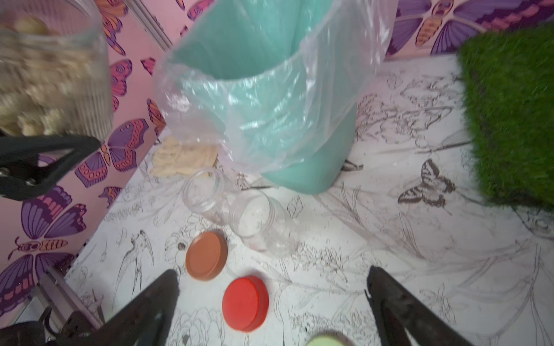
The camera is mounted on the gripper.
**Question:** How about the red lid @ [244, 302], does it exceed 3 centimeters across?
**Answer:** yes

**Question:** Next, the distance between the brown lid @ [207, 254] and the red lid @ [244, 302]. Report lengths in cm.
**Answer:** 11.7 centimeters

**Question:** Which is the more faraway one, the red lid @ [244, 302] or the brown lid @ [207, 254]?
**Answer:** the brown lid

